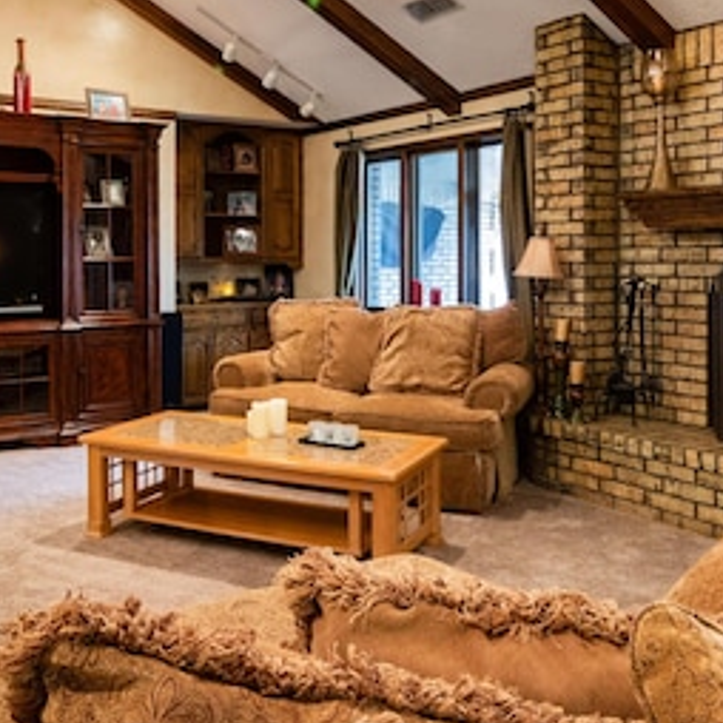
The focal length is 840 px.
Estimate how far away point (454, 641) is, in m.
0.832
